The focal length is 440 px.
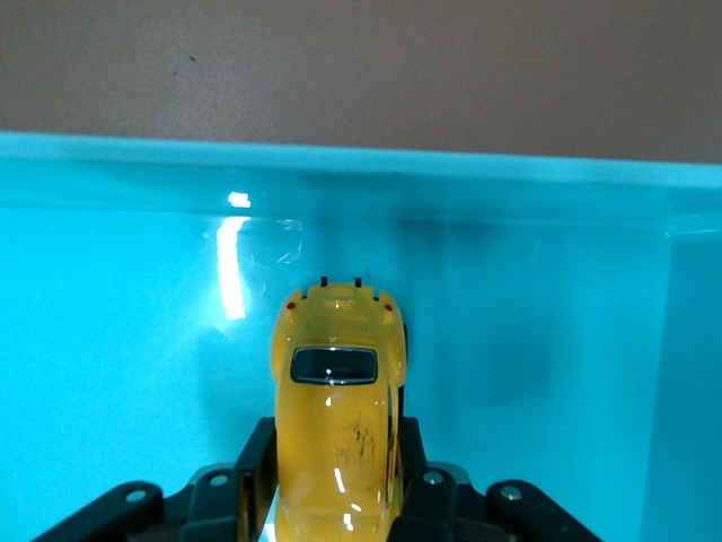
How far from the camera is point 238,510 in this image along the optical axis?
0.339 feet

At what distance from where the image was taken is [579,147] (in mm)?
175

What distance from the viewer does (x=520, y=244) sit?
0.578 ft

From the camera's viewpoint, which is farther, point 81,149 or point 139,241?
point 139,241

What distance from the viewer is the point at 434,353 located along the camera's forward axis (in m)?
0.180

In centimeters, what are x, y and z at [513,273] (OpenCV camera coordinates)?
(6.1, -0.1, 17.7)

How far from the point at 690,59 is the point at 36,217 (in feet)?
0.862

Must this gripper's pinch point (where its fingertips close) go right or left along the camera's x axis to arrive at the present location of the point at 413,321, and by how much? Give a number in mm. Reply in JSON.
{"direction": "right", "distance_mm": 30}

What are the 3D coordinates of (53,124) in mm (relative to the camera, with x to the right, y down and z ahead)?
(-114, -55, 158)

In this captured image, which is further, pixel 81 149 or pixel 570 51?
pixel 570 51

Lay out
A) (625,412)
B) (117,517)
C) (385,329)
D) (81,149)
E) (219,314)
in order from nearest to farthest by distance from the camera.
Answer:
(81,149), (117,517), (385,329), (219,314), (625,412)

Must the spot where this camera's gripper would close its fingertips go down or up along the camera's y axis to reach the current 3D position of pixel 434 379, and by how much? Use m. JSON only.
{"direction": "up", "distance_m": 0.019}

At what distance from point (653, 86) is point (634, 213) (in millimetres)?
71

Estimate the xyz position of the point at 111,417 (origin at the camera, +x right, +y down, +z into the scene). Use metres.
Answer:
(-0.102, 0.057, 0.175)

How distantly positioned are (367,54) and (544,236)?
0.100 metres

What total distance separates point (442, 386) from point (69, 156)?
6.02 inches

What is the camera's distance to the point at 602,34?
0.173 meters

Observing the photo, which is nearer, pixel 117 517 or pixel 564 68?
pixel 117 517

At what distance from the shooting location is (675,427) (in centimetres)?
18.7

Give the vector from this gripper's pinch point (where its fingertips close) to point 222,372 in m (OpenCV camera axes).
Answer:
(-0.046, -0.024, 0.010)

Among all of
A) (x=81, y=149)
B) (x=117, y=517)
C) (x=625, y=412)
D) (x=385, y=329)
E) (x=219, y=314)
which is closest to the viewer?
(x=81, y=149)

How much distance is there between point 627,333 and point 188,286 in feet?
0.600

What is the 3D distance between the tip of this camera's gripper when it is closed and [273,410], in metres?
0.032

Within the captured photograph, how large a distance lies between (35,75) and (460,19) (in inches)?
6.24

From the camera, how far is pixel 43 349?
6.62 inches

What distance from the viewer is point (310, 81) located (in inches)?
6.50

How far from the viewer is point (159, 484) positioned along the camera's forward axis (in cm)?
18.0
